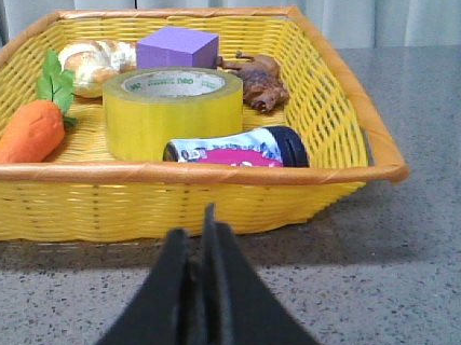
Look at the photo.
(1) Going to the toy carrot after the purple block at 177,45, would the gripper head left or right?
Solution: left
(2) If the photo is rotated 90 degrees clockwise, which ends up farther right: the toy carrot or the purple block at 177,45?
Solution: the purple block
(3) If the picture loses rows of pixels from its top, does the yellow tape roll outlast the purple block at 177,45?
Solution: yes
